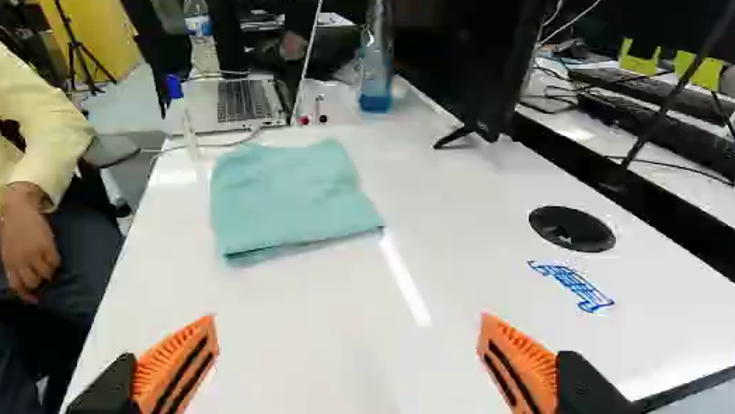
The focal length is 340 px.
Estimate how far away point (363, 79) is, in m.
0.654
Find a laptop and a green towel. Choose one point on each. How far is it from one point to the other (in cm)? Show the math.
Laptop: at (247, 103), depth ≈ 68.0 cm
Green towel: at (281, 201), depth ≈ 40.4 cm
Gap in the image plane ≈ 26.7 cm
Depth gap = 68.0 - 40.4 = 27.6 cm
Straight-line distance = √(gap in the image plane² + depth gap²) = √(26.7² + 27.6²) = 38.4 cm
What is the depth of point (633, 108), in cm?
61.4
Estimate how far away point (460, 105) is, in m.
0.532
